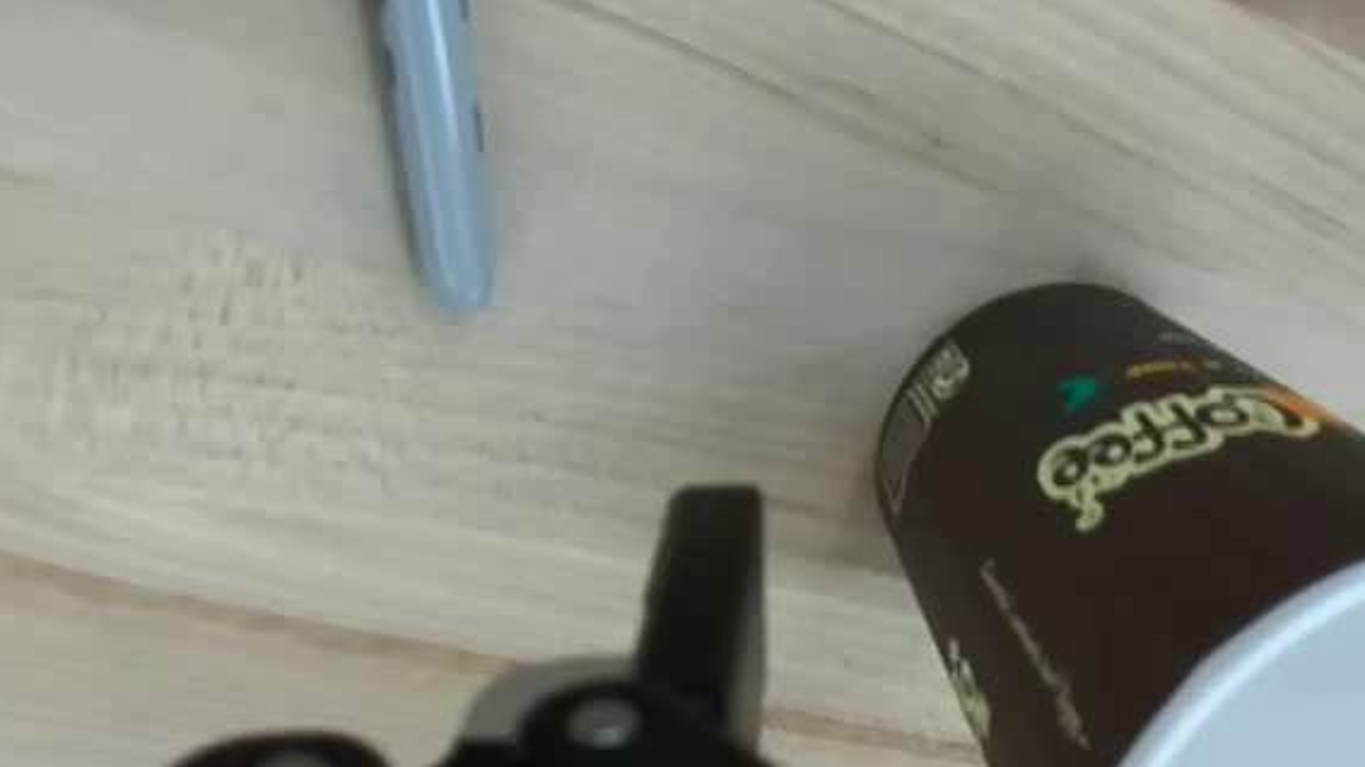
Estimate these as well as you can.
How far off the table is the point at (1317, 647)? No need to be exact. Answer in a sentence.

Its height is 11 cm.

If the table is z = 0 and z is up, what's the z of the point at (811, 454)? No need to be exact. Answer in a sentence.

Its height is 0 cm.

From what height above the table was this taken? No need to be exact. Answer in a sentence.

The camera is at 24 cm.

